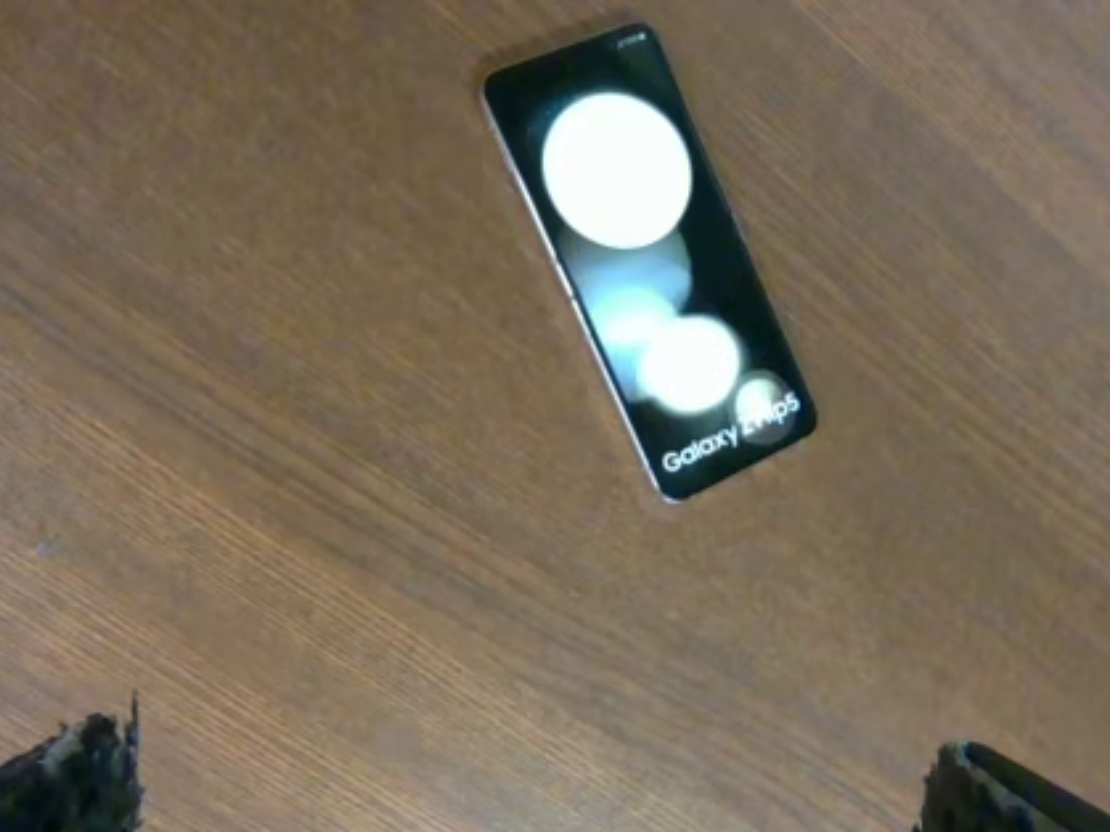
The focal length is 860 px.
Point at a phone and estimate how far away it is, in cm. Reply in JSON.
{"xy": [613, 173], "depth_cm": 31.0}
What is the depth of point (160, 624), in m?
0.28
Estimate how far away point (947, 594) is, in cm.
34.8
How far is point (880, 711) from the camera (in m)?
0.34
